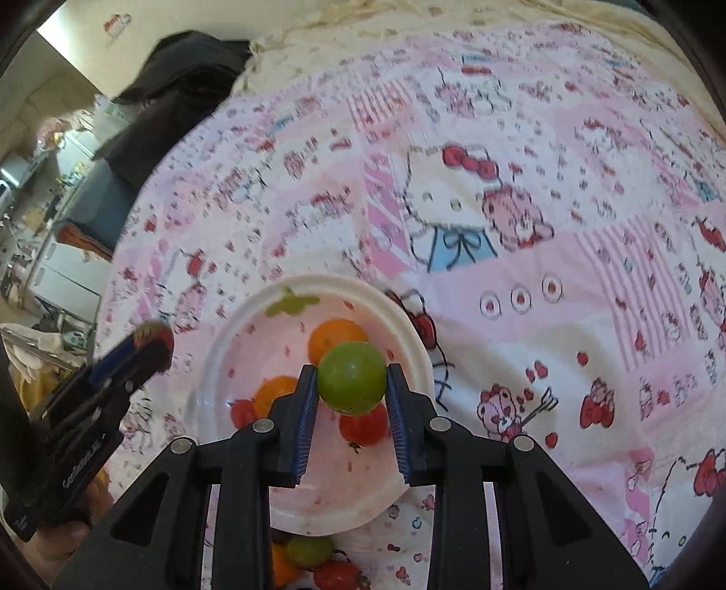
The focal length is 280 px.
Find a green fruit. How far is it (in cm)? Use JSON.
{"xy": [351, 373], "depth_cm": 11.1}
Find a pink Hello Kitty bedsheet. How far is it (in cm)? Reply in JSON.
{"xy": [533, 191], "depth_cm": 17.3}
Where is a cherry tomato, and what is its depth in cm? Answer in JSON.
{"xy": [364, 431], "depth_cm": 16.3}
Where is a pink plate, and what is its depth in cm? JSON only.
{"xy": [346, 486], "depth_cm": 16.5}
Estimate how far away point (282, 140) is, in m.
0.352
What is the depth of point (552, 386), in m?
0.127
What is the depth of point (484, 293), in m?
0.166
